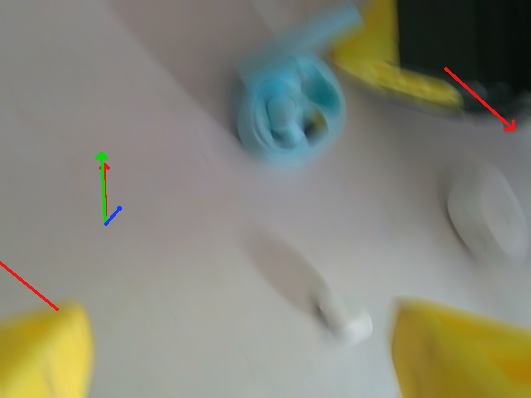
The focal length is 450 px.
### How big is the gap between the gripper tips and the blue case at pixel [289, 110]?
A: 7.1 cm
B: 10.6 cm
B

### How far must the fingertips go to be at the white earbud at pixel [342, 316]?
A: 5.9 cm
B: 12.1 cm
B

